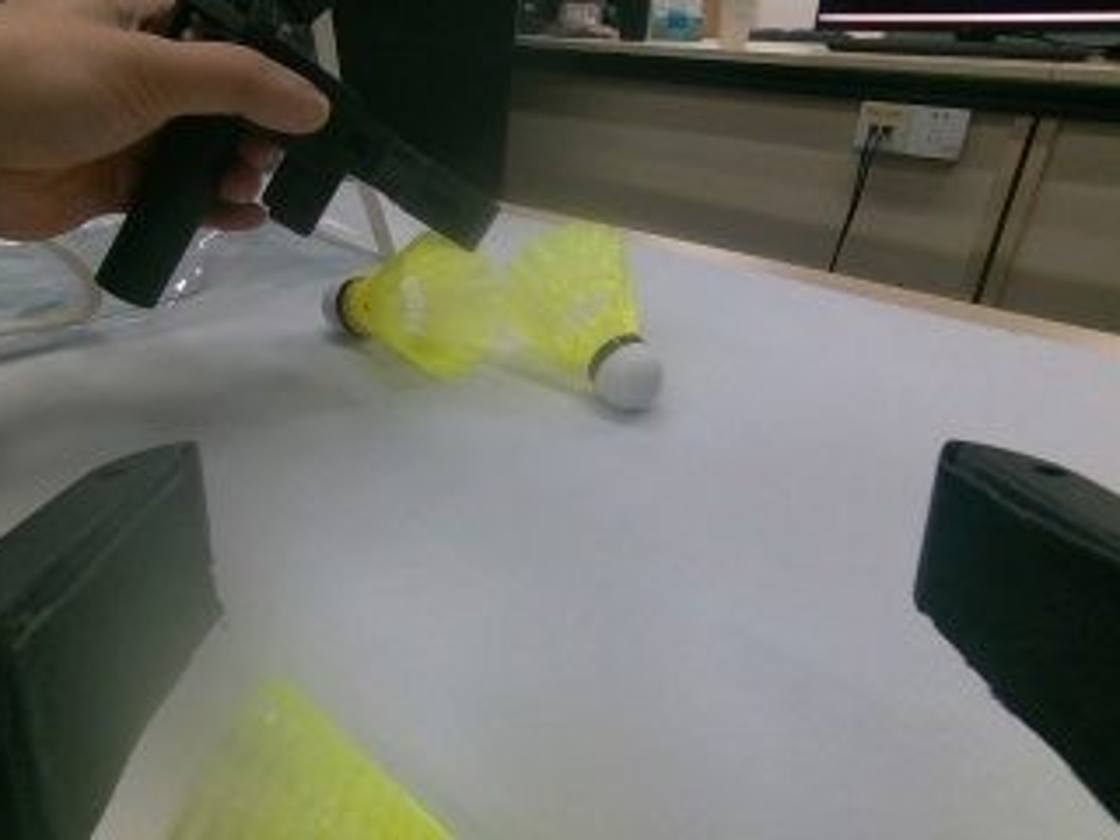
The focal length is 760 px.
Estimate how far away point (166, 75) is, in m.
0.22
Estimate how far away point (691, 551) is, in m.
0.23
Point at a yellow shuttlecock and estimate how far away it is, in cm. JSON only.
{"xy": [565, 288], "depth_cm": 31.8}
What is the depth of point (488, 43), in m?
1.29
